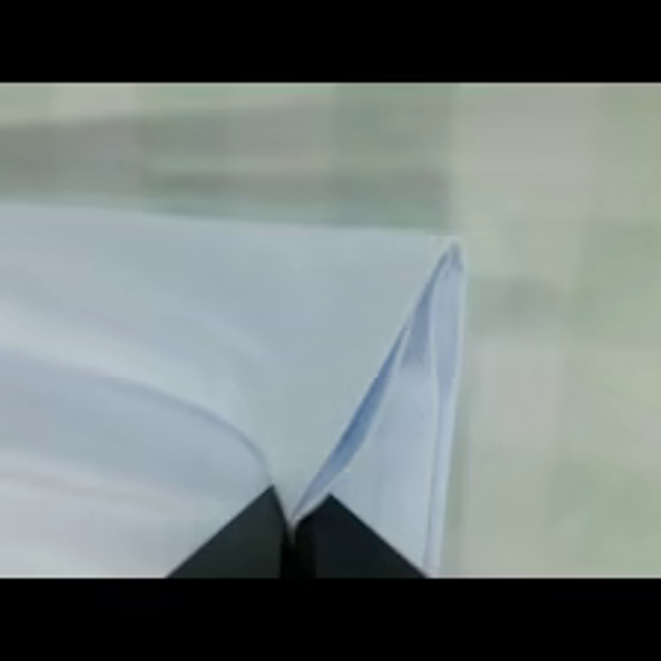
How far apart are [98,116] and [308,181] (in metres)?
0.09

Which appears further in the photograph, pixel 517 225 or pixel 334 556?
pixel 517 225

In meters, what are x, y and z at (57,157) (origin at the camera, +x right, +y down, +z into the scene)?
(-0.094, -0.086, 0.278)

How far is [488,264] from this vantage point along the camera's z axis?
0.715 feet

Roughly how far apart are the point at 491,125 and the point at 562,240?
4.1cm

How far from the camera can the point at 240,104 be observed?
23.7 centimetres

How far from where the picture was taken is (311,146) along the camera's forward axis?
23.1cm

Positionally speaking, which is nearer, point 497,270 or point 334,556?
point 334,556

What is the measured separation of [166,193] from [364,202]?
80 millimetres

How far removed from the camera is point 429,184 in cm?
21.8

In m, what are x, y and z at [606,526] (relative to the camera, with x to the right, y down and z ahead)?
(0.109, 0.054, 0.231)

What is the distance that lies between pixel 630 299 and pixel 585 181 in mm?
38

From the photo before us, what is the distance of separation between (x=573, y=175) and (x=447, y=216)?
0.04 m

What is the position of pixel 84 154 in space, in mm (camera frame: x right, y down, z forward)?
(-82, -86, 273)

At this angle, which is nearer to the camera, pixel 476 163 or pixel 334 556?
pixel 334 556

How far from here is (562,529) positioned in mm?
238

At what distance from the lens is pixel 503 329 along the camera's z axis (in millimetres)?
223

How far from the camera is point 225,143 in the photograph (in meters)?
0.24

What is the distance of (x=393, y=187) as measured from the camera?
0.22 metres

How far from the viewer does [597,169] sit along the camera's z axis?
0.20 meters

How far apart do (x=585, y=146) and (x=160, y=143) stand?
5.84 inches
